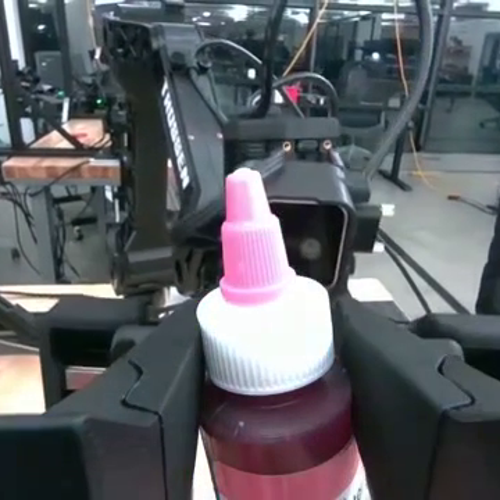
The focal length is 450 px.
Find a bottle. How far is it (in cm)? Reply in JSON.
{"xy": [277, 428], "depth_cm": 8.2}
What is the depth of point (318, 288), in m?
0.092
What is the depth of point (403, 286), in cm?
263.4
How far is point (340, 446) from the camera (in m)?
0.086
